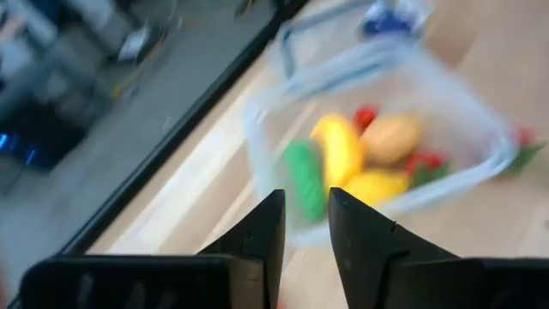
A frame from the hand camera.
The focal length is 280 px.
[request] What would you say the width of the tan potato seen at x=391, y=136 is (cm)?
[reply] about 5.1 cm
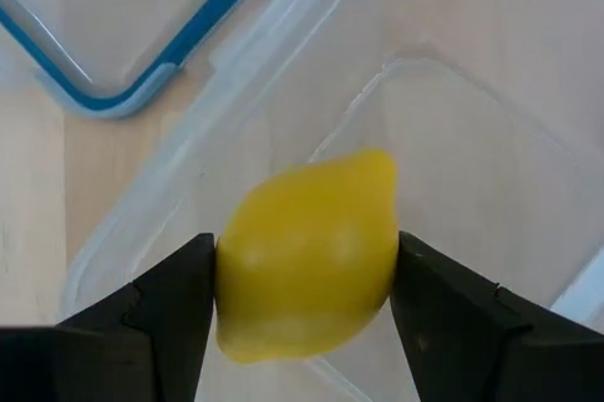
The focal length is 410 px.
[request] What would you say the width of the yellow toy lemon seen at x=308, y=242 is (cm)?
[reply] about 4.0 cm
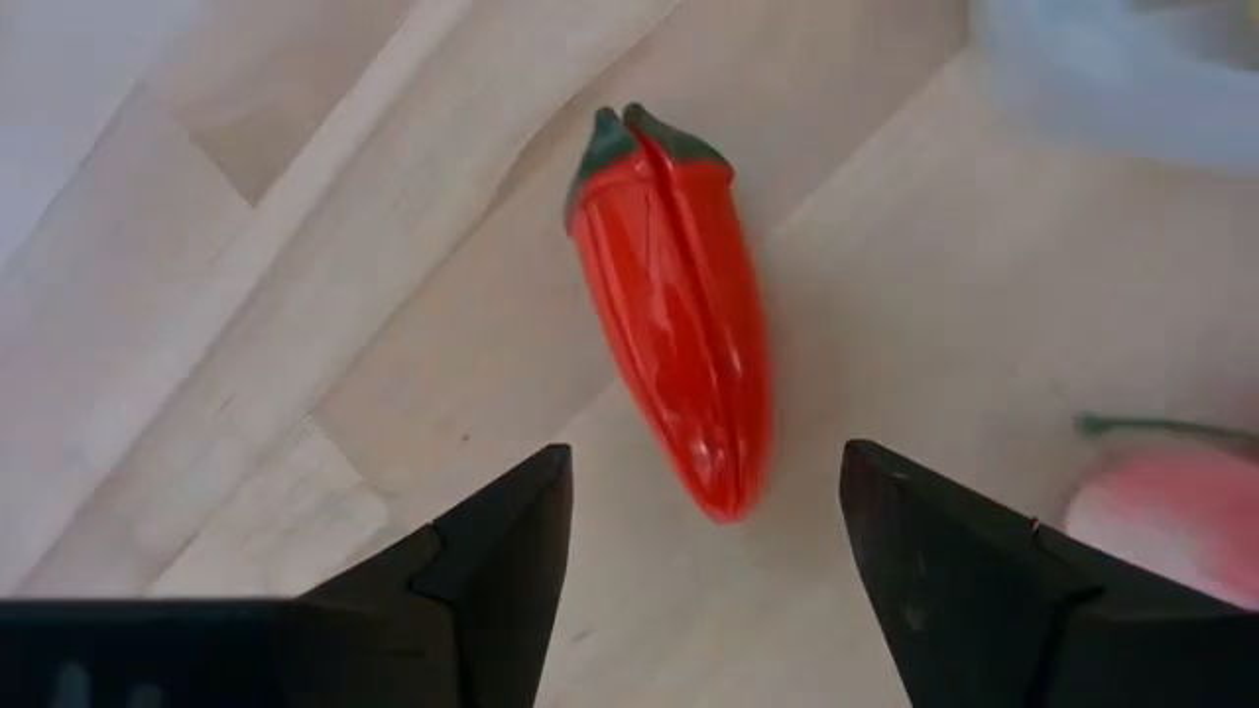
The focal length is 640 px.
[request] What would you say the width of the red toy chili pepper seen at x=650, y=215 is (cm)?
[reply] about 2.9 cm
